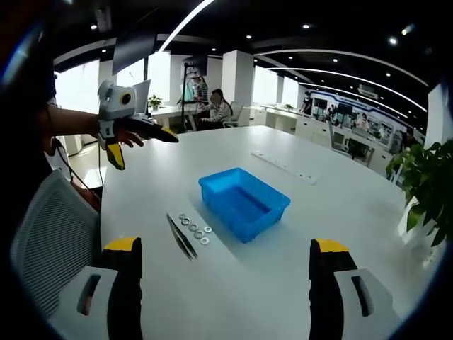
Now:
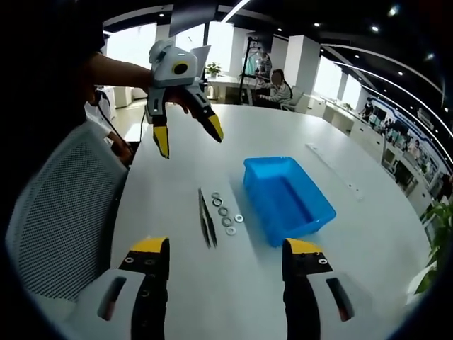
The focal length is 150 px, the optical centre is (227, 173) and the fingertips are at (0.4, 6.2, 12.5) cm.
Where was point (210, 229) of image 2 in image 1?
[186, 245]
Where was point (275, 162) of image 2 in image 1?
[226, 175]
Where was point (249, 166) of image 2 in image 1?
[204, 184]
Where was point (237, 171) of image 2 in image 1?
[194, 191]
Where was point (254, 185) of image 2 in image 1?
[213, 199]
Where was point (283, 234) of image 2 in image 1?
[249, 230]
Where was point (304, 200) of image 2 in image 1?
[259, 198]
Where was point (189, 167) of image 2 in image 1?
[151, 197]
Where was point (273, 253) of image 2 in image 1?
[247, 249]
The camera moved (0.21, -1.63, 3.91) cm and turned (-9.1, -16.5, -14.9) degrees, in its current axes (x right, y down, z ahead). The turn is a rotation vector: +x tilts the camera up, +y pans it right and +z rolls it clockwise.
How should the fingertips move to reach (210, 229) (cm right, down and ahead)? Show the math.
Same point in image 1: (186, 245)
Lens distortion: too large to triangulate
Depth ≈ 22.0 cm
Right of the camera ≈ -2.7 cm
Down from the camera ≈ 8.8 cm
From the fingertips = (right, down, depth) - fingertips = (-2.7, 8.8, 22.0) - (0.4, 6.2, 12.5) = (-3.1, 2.6, 9.5) cm
Between the fingers? no
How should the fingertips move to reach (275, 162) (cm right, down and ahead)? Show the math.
Same point in image 1: (226, 175)
Lens distortion: small
Without the rotation = (226, 175) rotated by (9.1, 16.5, 14.9) degrees = (273, 156)
Shift in y = 156 - 162 = -6 px, too small to triangulate
Depth ≈ 30.8 cm
Right of the camera ≈ 10.3 cm
Down from the camera ≈ -2.3 cm
From the fingertips = (right, down, depth) - fingertips = (10.3, -2.3, 30.8) - (0.4, 6.2, 12.5) = (9.9, -8.5, 18.3) cm
Between the fingers? no
